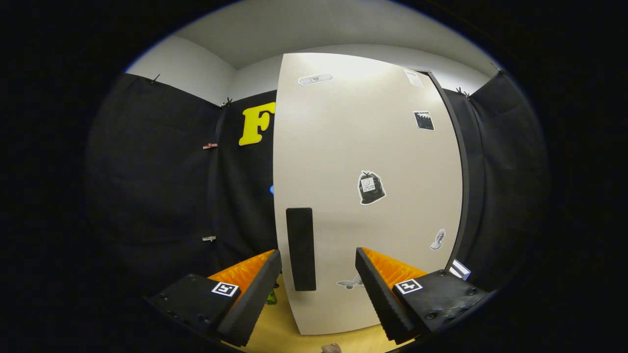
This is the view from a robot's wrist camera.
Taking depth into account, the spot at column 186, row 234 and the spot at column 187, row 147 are 22.2 inches apart.
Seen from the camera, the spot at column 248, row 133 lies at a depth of 33.2 inches.
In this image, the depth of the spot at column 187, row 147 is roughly 26.9 inches.
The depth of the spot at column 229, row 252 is 31.8 inches.
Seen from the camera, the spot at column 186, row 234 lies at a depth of 24.6 inches.
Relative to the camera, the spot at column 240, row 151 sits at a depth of 33.3 inches.
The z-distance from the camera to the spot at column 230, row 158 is 33.3 inches.
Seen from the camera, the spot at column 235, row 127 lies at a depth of 34.1 inches.
